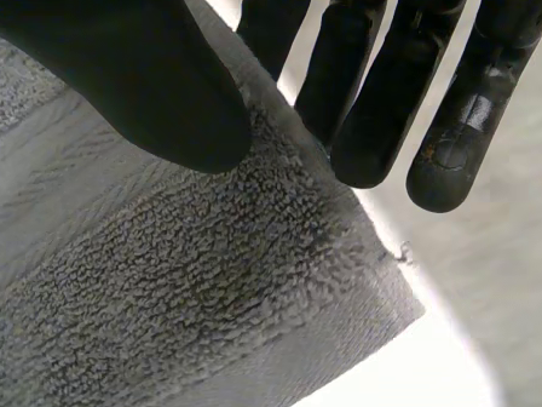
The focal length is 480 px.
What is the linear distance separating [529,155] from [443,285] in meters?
0.215

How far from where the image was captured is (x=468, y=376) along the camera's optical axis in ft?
2.030

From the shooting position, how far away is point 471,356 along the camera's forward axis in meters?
0.653

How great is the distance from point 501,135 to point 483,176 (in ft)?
0.190

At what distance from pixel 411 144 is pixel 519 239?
187mm

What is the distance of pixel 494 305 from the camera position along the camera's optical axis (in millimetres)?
644

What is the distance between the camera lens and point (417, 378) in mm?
536

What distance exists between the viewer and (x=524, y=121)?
574mm

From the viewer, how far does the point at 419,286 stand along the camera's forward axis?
2.174 ft

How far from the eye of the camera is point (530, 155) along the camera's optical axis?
57.9cm

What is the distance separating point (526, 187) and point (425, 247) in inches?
6.30

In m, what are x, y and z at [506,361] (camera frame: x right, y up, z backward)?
(0.329, -0.221, -0.651)

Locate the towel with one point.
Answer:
(153, 313)

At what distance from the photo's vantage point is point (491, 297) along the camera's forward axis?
25.30 inches

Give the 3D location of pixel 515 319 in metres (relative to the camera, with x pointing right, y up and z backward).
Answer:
(0.333, -0.157, -0.632)
